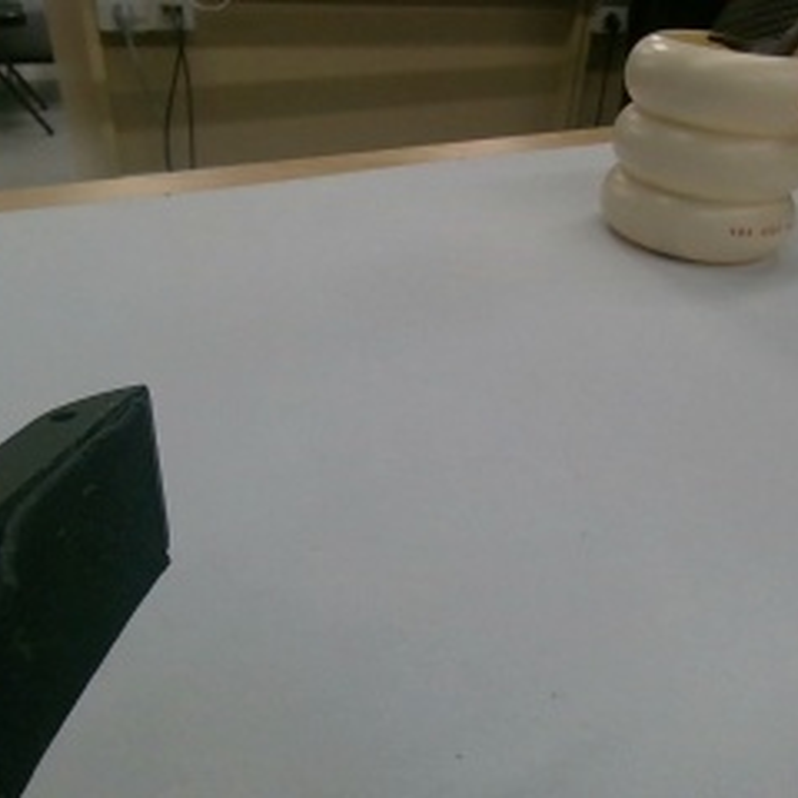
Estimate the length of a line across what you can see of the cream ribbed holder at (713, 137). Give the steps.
True size ≈ 9.5 cm
Edges: (699, 261), (738, 55)
Size in the image = √((738 - 699)² + (261 - 55)²) = 210 px
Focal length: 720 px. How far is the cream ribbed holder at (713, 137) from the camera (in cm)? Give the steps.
Depth = focal length · true size / size in the image = 720 · 9.5 / 210 = 32.6 cm
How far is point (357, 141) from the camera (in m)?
1.666
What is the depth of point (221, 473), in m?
0.215
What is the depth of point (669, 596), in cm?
18.9
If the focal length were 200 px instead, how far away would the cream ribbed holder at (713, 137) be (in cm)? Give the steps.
Depth = focal length · true size / size in the image = 200 · 9.5 / 210 = 9.0 cm
